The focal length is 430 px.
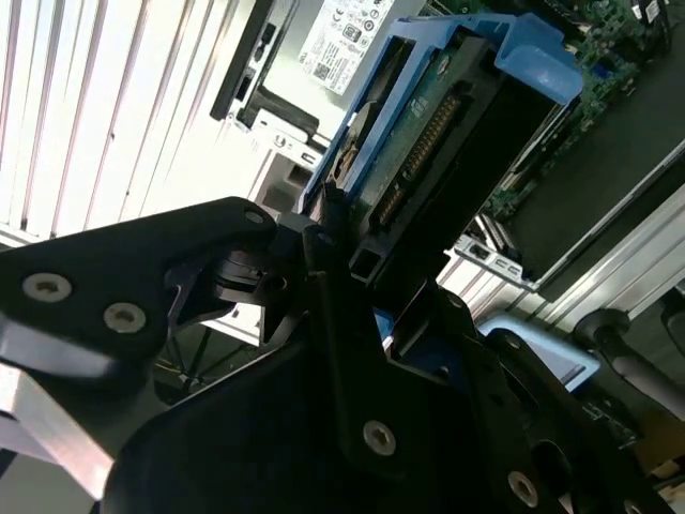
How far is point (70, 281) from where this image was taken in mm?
69

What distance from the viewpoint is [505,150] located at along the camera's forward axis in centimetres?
10.4

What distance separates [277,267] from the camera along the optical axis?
0.366 ft

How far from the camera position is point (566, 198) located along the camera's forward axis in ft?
1.47

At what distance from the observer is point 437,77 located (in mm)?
118

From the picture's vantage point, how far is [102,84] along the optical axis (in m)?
0.48

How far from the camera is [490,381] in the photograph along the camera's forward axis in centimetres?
8.9

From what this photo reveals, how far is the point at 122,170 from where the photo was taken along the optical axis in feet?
1.78

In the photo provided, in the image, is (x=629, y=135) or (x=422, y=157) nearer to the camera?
(x=422, y=157)

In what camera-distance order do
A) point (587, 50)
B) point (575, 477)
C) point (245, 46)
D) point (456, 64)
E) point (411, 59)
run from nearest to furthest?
point (575, 477) < point (456, 64) < point (411, 59) < point (245, 46) < point (587, 50)

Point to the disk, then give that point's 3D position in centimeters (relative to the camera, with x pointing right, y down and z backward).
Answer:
[428, 140], at (2.3, -2.9, -10.9)

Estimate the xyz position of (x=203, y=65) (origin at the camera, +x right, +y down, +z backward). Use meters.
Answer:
(-0.153, -0.211, -0.472)

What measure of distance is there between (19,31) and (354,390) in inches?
23.10

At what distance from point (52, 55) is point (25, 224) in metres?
0.25

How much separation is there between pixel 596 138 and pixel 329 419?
49.5 centimetres

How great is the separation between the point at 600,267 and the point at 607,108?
0.24 m

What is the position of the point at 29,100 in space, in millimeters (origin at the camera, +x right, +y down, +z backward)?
(-368, -183, -497)

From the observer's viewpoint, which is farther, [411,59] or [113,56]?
[113,56]
